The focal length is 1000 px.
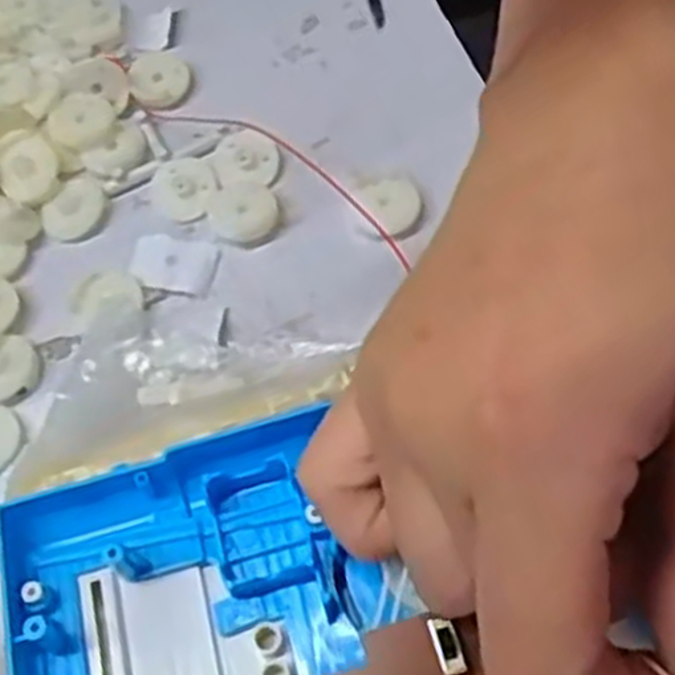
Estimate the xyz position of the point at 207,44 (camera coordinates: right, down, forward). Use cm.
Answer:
(-5.1, -11.5, 37.8)

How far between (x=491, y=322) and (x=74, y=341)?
0.589 feet

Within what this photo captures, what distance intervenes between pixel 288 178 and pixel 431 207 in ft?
0.17

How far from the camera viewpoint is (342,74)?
36.3cm

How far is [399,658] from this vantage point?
22.8 cm

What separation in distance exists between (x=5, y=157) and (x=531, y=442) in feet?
0.80

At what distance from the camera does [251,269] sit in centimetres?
32.7

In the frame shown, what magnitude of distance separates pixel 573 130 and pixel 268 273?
0.15 m

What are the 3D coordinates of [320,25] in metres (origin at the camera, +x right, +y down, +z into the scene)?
(-0.007, -0.121, 0.375)

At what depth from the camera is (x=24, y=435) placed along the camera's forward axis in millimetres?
302

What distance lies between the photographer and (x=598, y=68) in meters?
0.20

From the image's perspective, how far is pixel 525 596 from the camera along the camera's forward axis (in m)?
0.17

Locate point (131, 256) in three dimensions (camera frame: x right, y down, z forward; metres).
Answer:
(-0.069, -0.028, 0.331)

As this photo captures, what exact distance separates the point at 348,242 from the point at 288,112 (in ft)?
0.20

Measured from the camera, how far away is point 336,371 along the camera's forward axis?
0.26 m

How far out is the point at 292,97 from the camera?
35.8 cm

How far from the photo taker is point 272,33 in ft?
1.23
